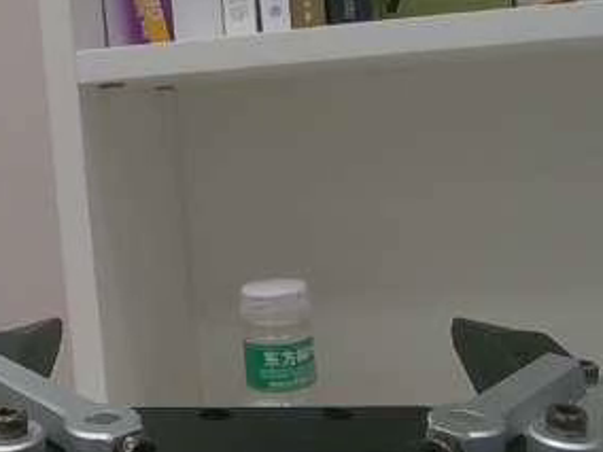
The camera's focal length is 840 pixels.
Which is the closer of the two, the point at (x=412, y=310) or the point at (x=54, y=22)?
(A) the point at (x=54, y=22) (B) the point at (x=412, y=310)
A
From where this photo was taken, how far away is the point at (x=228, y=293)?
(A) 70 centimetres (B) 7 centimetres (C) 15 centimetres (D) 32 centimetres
A
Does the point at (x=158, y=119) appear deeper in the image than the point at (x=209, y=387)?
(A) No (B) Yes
A
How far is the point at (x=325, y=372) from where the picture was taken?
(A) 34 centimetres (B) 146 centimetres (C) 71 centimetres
C
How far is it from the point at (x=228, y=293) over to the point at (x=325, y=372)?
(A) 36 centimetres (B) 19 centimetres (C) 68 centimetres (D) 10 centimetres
D
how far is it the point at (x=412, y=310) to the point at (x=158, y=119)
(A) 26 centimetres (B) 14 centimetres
A
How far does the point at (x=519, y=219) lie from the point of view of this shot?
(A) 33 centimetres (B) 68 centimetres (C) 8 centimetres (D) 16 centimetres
B
